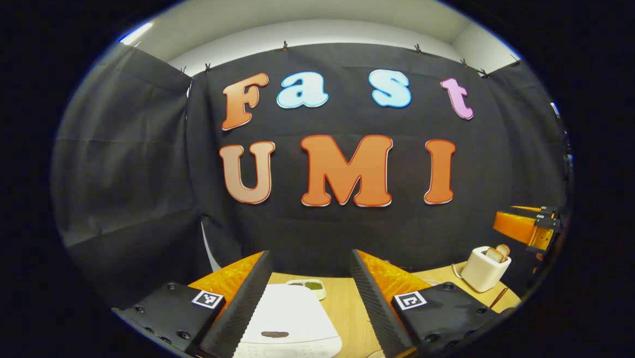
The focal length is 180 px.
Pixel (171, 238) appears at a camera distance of 58.8 centimeters.
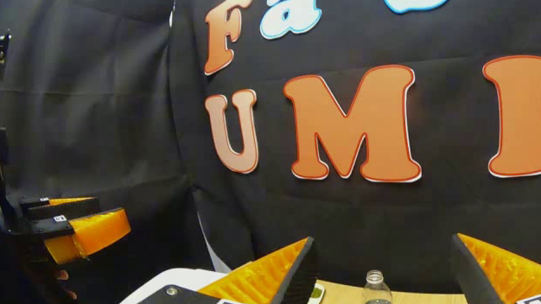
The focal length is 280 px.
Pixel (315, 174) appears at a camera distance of 71.5 centimeters.
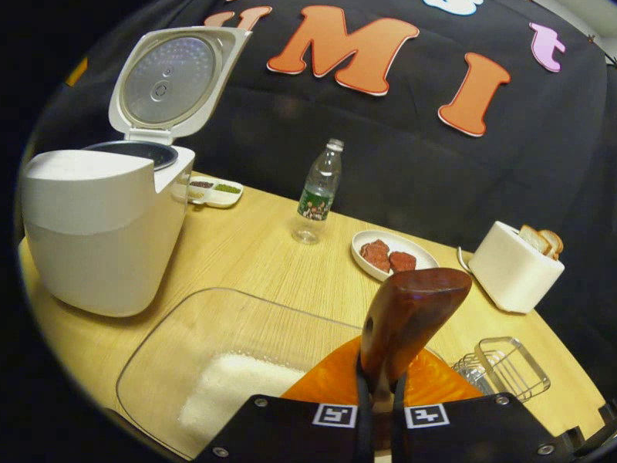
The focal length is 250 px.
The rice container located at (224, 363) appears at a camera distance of 21.0 centimeters.
